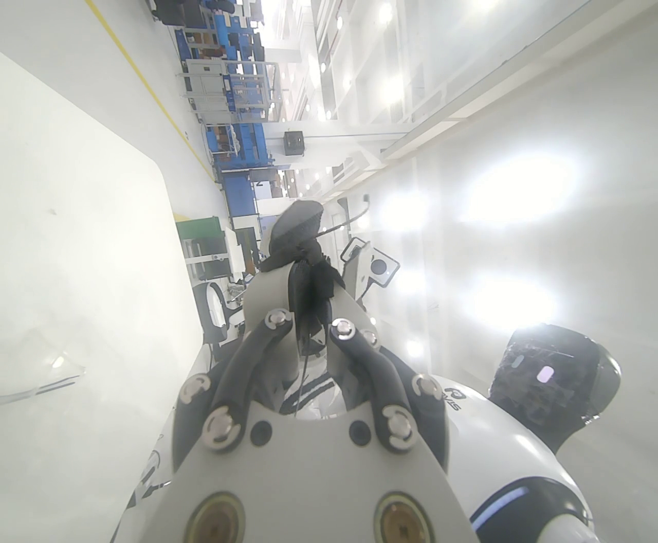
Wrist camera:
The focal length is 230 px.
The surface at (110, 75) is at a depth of 1832 millimeters.
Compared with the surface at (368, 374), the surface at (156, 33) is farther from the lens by 3111 millimeters.
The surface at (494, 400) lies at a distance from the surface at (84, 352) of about 756 millimeters.
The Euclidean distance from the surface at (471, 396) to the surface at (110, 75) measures 2982 millimeters.
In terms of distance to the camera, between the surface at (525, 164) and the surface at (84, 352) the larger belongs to the surface at (525, 164).
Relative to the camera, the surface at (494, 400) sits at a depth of 511 millimeters.
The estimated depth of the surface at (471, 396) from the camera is 433 millimeters.
